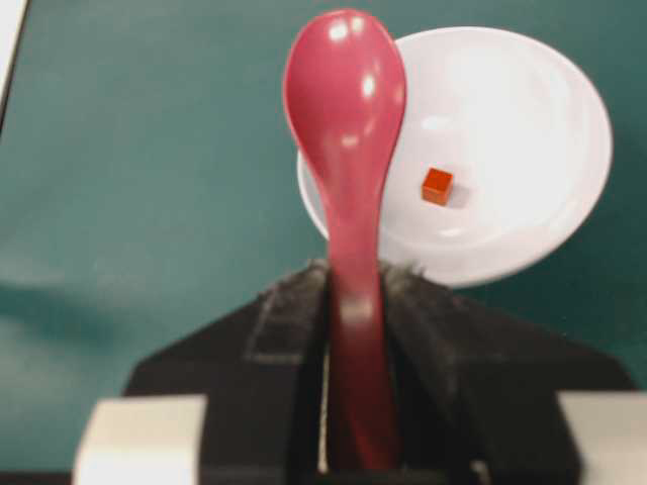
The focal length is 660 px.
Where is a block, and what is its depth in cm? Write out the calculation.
Location: (437, 186)
Edge pixels: (431, 202), (442, 170)
Size in the image = √((442 - 431)² + (202 - 170)²) = 34 px
Actual size ≈ 1.8 cm
Distance = focal length · actual size / size in the image = 660 · 1.8 / 34 = 34.9 cm
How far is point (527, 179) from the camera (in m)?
0.346
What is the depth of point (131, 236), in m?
0.406
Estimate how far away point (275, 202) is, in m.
0.395
